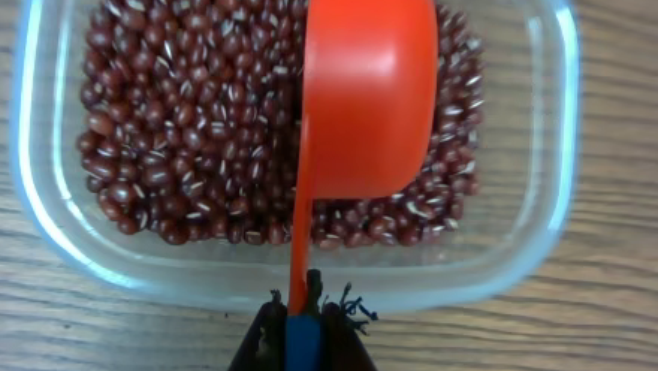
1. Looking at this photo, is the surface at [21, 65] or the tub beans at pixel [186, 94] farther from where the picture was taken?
The tub beans at pixel [186, 94]
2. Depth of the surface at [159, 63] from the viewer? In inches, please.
6.0 in
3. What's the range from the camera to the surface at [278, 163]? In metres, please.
0.163 m
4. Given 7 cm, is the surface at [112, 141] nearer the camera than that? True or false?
False
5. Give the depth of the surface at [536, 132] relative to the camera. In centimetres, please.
23.0 cm
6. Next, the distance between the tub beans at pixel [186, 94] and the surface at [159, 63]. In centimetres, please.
1.3 cm
